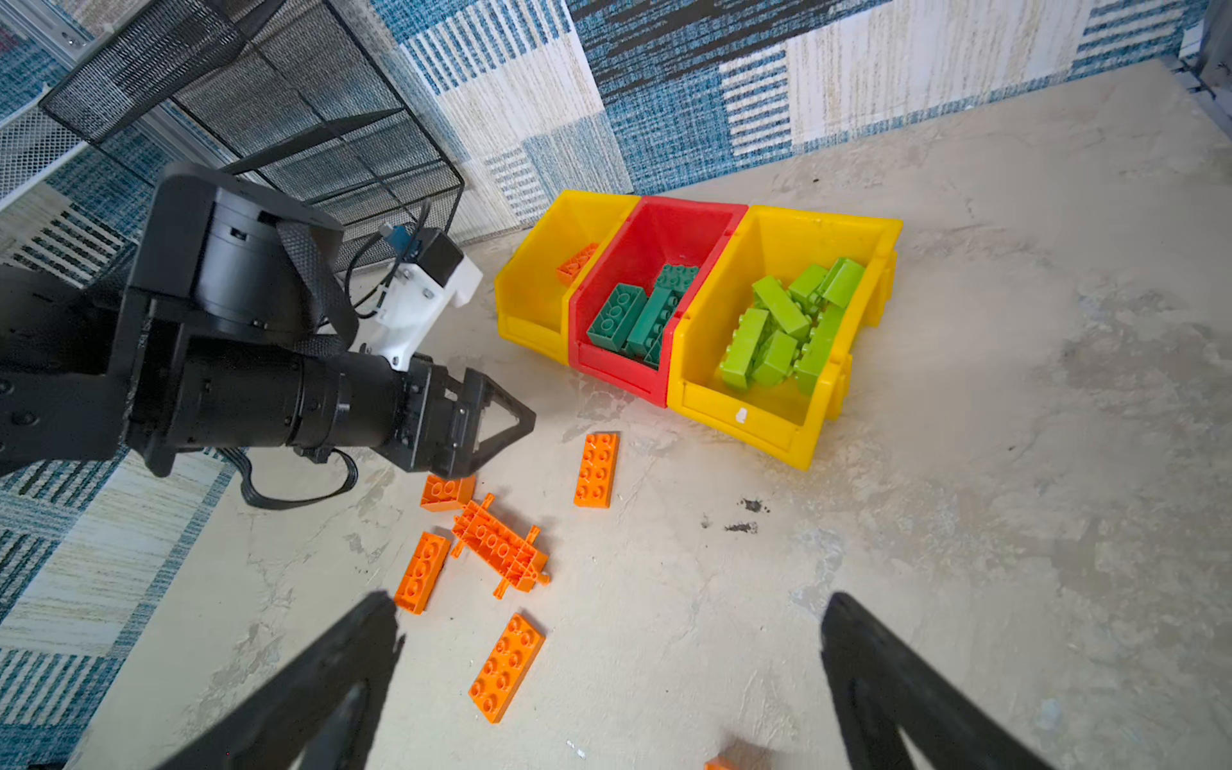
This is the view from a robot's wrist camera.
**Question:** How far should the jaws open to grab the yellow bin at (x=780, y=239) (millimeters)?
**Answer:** For the yellow bin at (x=780, y=239), the width is 119 mm.

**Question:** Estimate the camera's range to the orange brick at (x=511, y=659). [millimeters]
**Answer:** The z-distance from the camera to the orange brick at (x=511, y=659) is 335 mm.

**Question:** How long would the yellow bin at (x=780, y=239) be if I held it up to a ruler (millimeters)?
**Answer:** Taking its longest dimension, the yellow bin at (x=780, y=239) measures about 182 mm.

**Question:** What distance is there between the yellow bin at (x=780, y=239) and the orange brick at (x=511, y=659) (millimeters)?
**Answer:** The distance of the yellow bin at (x=780, y=239) from the orange brick at (x=511, y=659) is about 393 mm.

